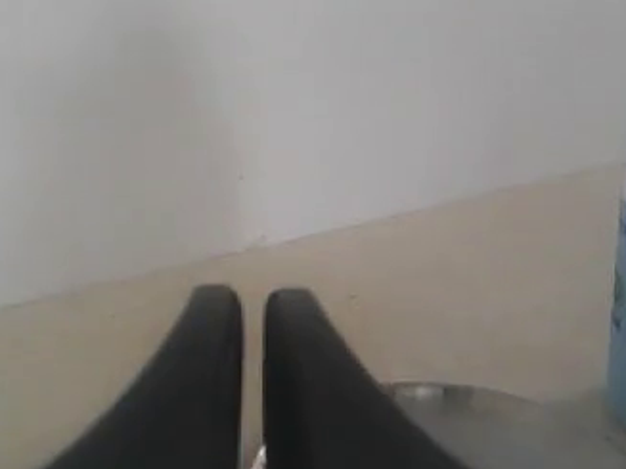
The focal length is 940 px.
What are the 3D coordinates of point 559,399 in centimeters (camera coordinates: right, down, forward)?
(14.5, 9.6, 58.1)

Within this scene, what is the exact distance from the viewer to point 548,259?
0.770 metres

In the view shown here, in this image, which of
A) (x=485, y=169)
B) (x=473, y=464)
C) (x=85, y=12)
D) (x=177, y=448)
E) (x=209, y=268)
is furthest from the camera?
(x=485, y=169)

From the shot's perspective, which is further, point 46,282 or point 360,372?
point 46,282

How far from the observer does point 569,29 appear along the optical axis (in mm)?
881

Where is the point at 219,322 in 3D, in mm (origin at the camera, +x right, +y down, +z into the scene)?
(-10, 9, 103)

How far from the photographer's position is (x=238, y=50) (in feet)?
2.344

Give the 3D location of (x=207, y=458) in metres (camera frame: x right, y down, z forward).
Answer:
(-0.008, 0.017, 0.076)

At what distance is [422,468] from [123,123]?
2.102ft

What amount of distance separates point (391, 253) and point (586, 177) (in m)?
0.272

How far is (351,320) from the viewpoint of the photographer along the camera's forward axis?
2.241ft

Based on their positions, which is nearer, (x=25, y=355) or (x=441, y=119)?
(x=25, y=355)

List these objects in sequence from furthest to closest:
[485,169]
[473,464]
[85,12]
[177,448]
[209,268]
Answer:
[485,169] > [209,268] > [85,12] > [473,464] > [177,448]

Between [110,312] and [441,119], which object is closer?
[110,312]

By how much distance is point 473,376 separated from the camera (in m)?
0.608

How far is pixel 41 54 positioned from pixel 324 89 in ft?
0.780

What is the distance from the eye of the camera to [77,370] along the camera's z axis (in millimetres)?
633

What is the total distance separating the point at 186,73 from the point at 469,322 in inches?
10.82

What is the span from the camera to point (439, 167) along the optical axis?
0.865 m

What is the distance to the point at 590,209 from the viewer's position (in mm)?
871

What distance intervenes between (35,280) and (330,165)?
261 millimetres

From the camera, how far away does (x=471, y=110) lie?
85.8cm

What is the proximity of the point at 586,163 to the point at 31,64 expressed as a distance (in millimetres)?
573
